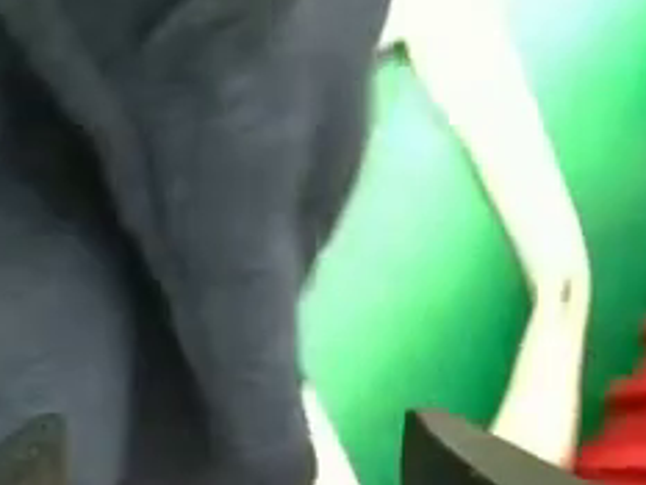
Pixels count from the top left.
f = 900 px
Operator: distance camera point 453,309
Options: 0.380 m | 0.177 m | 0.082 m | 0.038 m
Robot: 0.380 m
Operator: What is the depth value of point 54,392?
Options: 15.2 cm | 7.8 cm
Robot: 15.2 cm
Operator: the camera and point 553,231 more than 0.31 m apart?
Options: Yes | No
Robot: Yes
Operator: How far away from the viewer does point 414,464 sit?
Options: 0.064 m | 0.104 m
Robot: 0.104 m
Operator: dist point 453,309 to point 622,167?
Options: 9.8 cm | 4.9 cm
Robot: 9.8 cm
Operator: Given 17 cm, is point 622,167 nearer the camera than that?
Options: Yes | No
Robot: No
